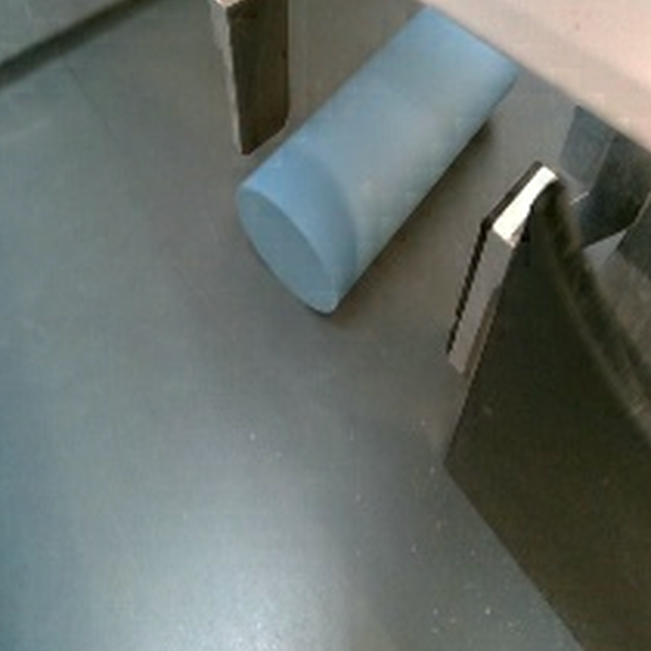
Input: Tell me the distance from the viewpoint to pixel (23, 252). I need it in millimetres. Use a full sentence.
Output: The camera is separated from pixel (23, 252) by 168 mm.
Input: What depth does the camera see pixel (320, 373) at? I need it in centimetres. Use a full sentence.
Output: The distance from the camera to pixel (320, 373) is 14.4 cm.
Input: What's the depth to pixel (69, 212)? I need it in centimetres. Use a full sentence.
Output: Pixel (69, 212) has a depth from the camera of 17.5 cm.
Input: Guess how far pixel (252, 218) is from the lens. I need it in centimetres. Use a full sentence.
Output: The depth of pixel (252, 218) is 14.9 cm.
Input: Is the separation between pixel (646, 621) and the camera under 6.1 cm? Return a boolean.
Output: False
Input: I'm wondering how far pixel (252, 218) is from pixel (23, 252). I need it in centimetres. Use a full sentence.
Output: distance from pixel (23, 252) to pixel (252, 218) is roughly 8.6 cm
